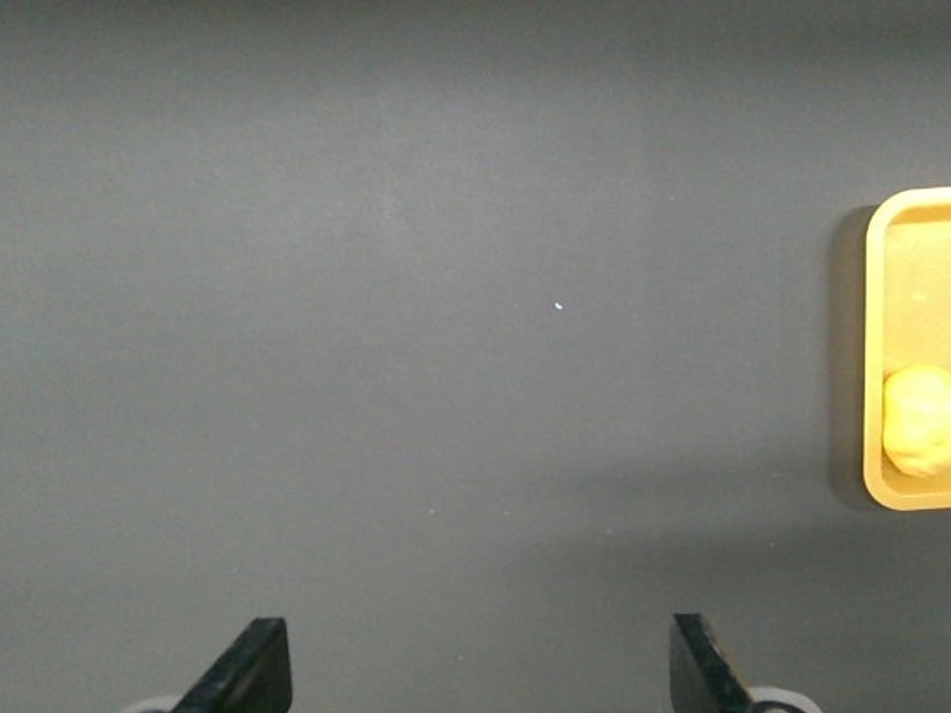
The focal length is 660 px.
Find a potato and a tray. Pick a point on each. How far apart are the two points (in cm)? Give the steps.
Potato: at (923, 420), depth ≈ 51.9 cm
Tray: at (940, 209), depth ≈ 52.8 cm
Gap across the image ≈ 17.3 cm
Depth gap = 52.8 - 51.9 = 0.9 cm
Total distance = sqrt(gap across the image^2 + depth gap^2) = sqrt(17.3^2 + 0.9^2) = 17.3 cm
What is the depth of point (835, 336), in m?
0.560
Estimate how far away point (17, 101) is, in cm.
54.5
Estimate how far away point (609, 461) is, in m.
0.583
